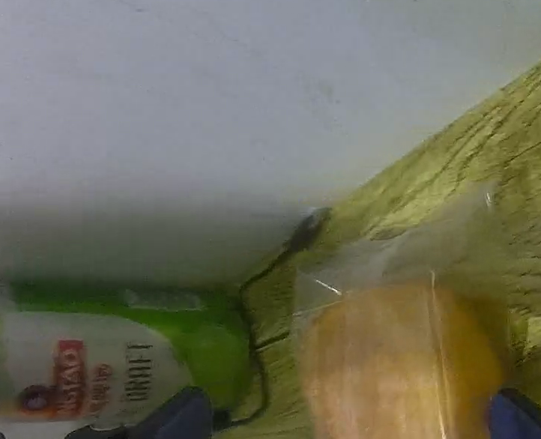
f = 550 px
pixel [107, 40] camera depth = 14.5 cm
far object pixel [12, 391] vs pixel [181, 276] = pixel [181, 276]
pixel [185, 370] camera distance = 25.3 cm
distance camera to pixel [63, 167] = 18.9 cm
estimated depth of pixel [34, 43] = 14.0 cm
